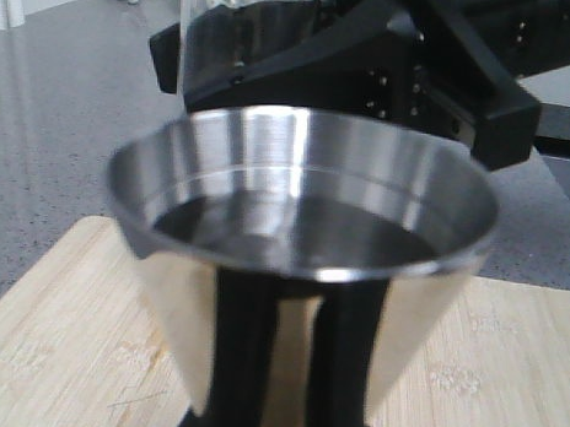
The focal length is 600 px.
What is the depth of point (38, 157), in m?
0.43
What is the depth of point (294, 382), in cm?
6.7
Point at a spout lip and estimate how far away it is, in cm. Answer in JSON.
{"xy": [209, 151], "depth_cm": 9.0}
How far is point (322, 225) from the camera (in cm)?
9.3
